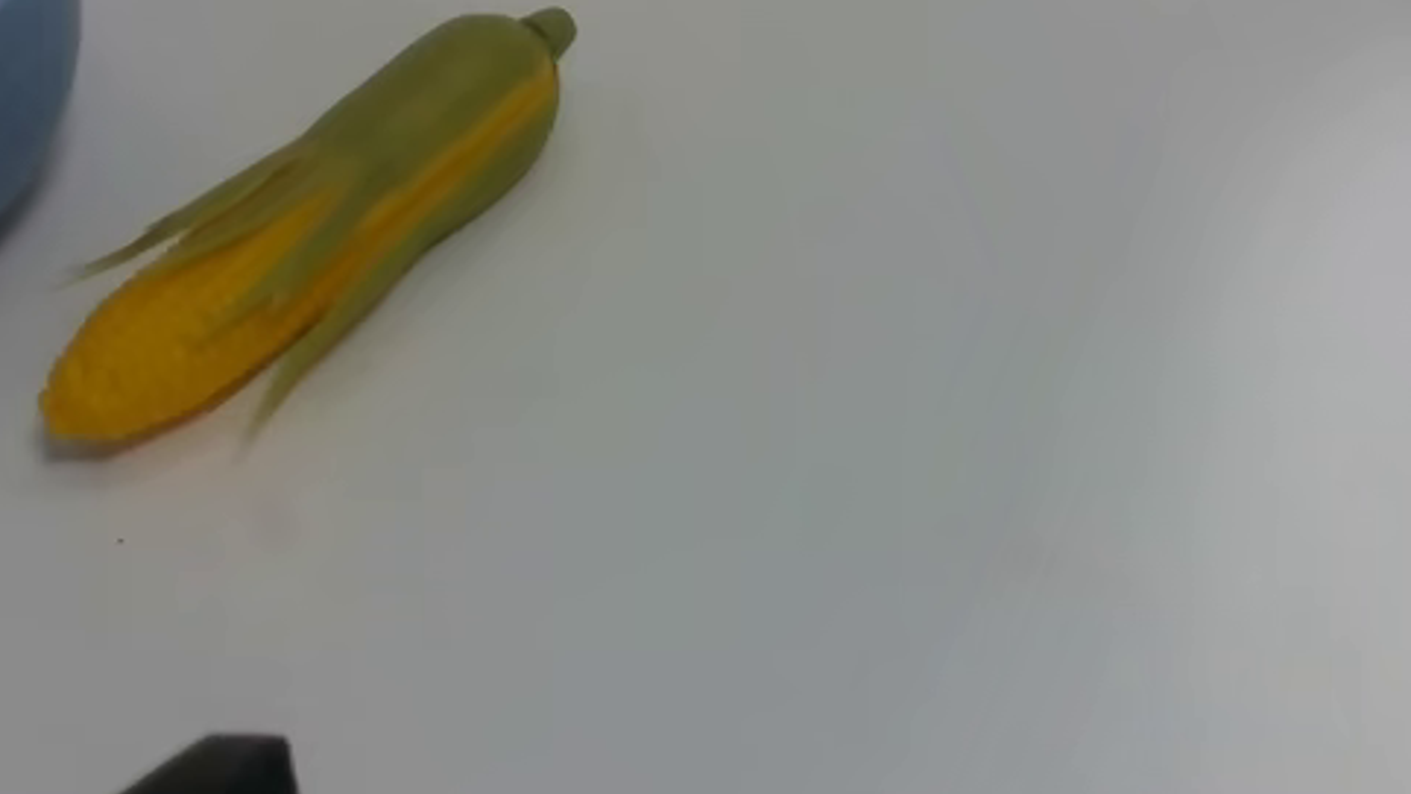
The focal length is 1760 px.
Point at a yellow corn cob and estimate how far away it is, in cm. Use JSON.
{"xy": [294, 247], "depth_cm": 48.2}
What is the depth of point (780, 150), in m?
0.575
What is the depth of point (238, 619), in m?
0.451
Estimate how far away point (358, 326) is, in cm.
51.7
